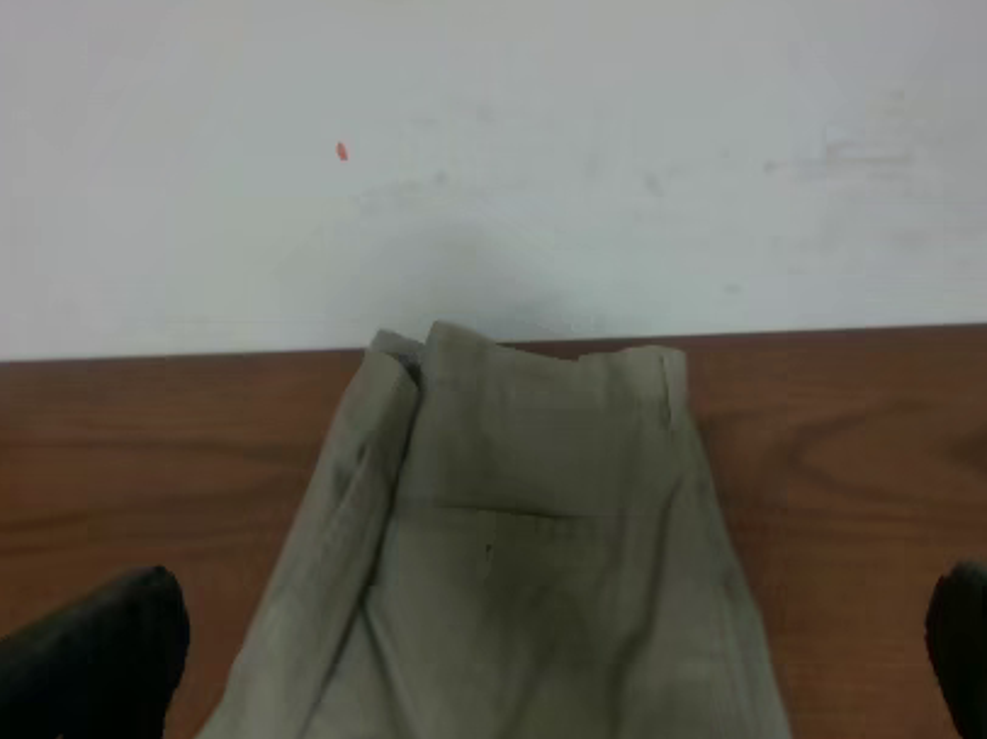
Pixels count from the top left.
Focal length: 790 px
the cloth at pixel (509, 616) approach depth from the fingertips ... 9 inches
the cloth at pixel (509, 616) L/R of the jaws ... left
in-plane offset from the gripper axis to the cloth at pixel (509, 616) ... 1 inch left; 9 inches down
